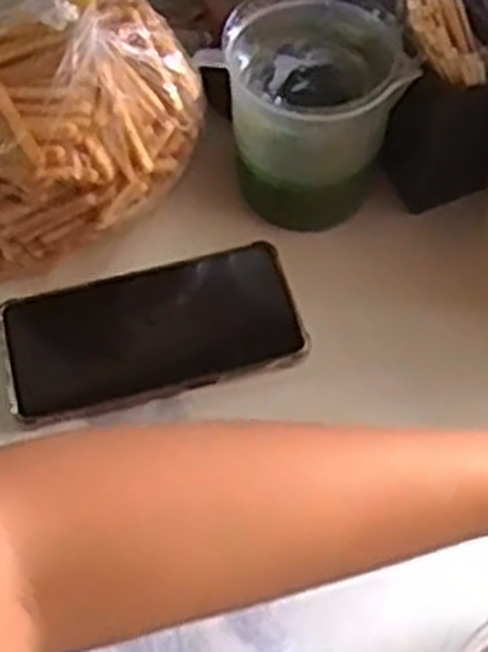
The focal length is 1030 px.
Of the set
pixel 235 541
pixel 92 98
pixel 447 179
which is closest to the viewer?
pixel 235 541

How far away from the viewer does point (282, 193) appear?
602mm

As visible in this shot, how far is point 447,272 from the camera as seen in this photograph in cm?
62.6

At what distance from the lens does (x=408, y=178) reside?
2.090ft

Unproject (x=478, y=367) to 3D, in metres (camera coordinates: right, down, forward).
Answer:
(0.129, 0.021, 0.592)

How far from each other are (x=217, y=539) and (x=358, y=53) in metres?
0.344

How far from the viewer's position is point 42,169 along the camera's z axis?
0.516 meters

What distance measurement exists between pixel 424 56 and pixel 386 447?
275 mm

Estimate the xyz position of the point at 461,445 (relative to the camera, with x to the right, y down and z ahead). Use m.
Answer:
(0.072, 0.039, 0.363)

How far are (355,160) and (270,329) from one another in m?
0.171

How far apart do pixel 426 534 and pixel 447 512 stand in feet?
0.042

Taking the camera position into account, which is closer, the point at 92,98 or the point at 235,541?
the point at 235,541

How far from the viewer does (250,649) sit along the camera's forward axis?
0.516 meters

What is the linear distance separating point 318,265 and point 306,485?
0.992ft

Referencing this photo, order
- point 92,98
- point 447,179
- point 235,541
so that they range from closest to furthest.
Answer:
point 235,541
point 92,98
point 447,179

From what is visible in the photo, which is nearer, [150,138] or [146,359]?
[150,138]

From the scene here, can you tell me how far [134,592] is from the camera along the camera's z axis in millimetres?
328

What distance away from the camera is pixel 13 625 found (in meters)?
0.302

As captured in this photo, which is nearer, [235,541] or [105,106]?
[235,541]

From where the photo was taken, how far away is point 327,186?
23.25 inches

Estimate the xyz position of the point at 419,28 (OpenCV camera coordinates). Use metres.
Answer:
(0.096, -0.162, 0.553)

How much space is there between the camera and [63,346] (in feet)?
2.067

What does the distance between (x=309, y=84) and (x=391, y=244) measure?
4.56 inches
